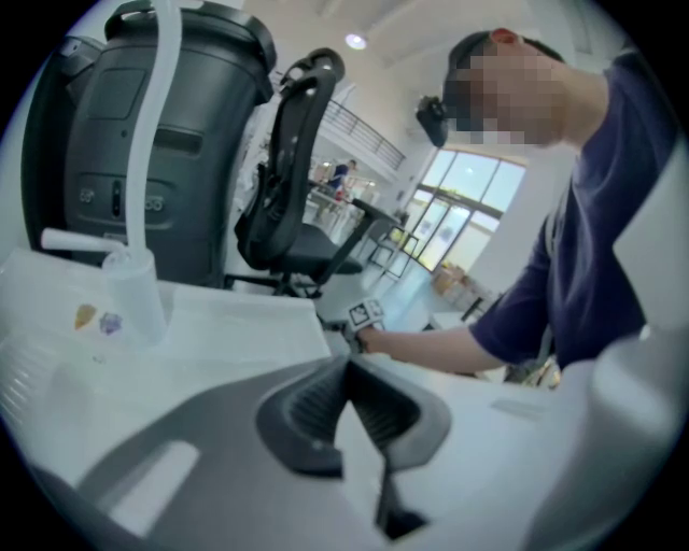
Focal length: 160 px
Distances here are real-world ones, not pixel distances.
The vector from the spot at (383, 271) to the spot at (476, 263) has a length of 2.66 m.
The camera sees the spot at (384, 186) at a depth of 5.49 m.
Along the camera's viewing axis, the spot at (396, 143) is 4.62 m out.
